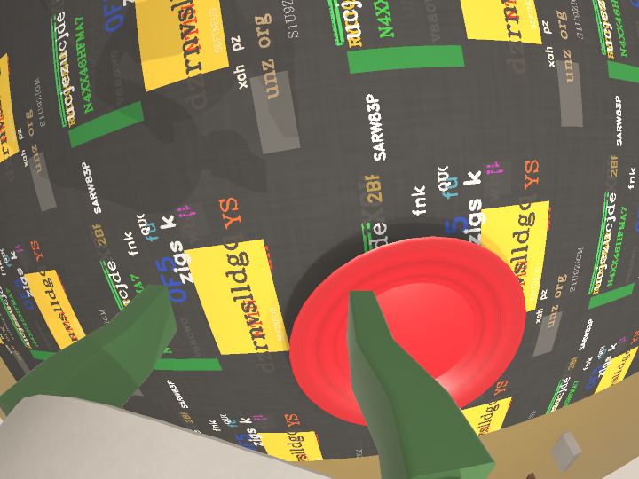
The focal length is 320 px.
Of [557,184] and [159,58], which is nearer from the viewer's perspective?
[159,58]

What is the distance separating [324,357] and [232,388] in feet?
0.360

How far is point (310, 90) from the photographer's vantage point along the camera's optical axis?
0.194 meters

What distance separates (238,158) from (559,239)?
0.268 meters

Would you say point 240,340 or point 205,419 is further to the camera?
point 205,419

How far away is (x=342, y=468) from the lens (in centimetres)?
181.0

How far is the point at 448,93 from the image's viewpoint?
19.1 cm

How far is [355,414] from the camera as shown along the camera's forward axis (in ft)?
0.908

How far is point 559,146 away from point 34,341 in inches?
23.84

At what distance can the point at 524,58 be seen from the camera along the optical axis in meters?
0.177

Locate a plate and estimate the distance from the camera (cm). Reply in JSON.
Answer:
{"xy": [422, 310], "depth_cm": 24.7}

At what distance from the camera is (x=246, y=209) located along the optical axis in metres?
0.225

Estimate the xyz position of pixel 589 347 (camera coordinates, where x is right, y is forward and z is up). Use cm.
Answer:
(31.7, 27.2, -12.7)

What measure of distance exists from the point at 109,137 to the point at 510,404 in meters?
0.482

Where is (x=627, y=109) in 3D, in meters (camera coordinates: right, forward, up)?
(0.275, 0.179, 0.116)

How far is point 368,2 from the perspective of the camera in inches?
6.72

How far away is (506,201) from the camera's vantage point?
0.711 ft

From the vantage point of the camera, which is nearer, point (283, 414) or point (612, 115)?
point (612, 115)
